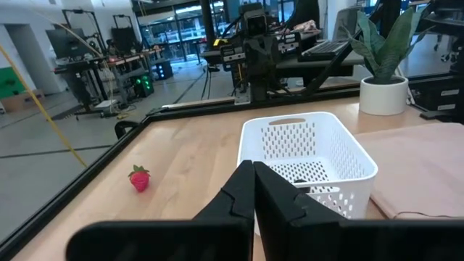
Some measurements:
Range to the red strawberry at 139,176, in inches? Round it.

16 inches

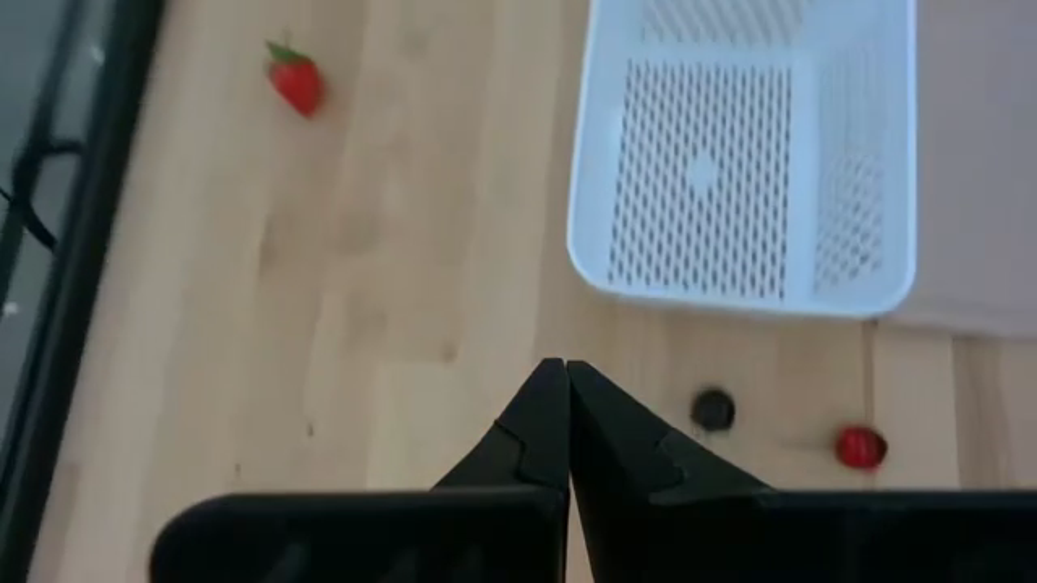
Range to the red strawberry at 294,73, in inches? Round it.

13 inches

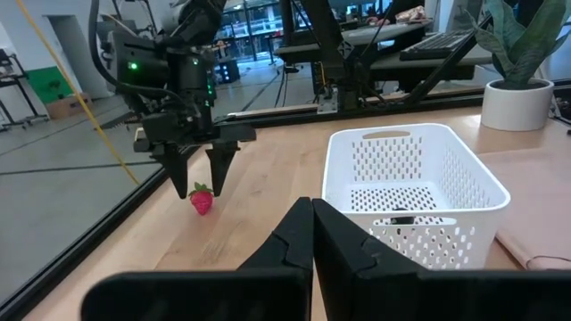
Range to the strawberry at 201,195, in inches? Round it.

16 inches

